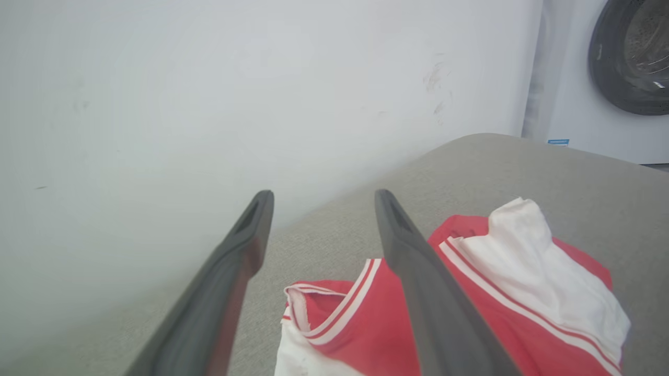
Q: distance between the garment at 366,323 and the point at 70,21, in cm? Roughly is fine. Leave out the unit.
53
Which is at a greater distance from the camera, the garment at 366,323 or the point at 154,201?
point at 154,201
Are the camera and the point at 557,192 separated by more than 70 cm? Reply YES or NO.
NO.
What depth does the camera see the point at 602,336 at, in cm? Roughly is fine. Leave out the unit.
17
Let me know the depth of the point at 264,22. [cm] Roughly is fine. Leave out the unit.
45
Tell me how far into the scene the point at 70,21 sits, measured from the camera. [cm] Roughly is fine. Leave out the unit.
32
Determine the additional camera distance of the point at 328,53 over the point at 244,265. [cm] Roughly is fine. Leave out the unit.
44
